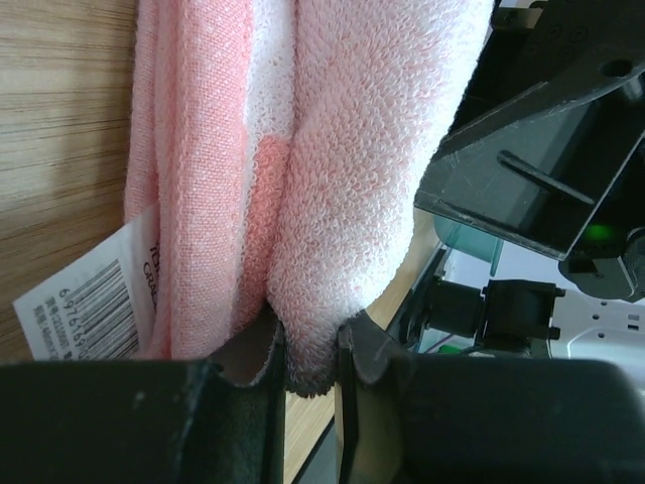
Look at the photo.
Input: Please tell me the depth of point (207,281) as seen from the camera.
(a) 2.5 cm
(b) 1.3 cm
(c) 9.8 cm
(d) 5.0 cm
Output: (c) 9.8 cm
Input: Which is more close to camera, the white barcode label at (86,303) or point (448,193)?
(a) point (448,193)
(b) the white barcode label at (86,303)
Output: (b) the white barcode label at (86,303)
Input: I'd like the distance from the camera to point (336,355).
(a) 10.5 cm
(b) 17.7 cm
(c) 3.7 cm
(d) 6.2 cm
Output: (a) 10.5 cm
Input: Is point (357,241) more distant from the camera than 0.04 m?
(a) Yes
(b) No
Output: (a) Yes
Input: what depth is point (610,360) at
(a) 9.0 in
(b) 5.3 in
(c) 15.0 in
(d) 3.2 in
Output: (c) 15.0 in
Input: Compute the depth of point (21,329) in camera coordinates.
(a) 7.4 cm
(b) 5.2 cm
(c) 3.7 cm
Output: (a) 7.4 cm
